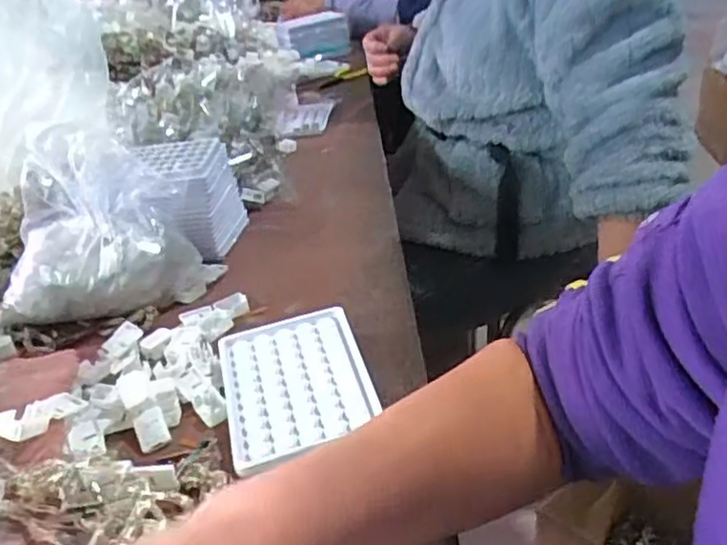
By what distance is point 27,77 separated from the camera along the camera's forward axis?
0.77m

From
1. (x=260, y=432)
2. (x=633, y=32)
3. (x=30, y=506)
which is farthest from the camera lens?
(x=633, y=32)

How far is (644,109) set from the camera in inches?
31.53

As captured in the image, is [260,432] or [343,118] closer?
[260,432]

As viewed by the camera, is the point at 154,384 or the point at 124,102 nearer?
the point at 154,384

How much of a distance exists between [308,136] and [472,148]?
0.768 ft

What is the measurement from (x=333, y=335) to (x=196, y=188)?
0.719 feet

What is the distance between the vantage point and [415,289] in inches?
39.99

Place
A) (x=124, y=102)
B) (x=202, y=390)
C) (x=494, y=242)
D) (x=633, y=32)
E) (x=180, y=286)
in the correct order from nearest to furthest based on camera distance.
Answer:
(x=202, y=390) < (x=180, y=286) < (x=124, y=102) < (x=633, y=32) < (x=494, y=242)

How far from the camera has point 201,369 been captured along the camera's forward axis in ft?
1.69

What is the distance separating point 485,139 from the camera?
96.6 cm

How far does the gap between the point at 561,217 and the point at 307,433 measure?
625 millimetres

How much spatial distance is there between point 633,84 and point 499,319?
1.358 ft

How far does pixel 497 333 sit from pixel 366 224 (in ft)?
1.48

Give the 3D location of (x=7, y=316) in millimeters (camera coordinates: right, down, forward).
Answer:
(-298, 37, 589)

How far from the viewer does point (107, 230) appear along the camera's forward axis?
0.58m

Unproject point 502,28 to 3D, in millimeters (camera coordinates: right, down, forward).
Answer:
(191, -334, 932)

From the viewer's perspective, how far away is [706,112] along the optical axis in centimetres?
258.1

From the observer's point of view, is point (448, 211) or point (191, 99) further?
point (448, 211)

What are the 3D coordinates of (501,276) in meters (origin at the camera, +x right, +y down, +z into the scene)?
(0.203, 0.006, 1.002)

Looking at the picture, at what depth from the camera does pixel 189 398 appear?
1.610 feet

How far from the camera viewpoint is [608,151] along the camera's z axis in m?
0.81

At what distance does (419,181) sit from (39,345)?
0.59m
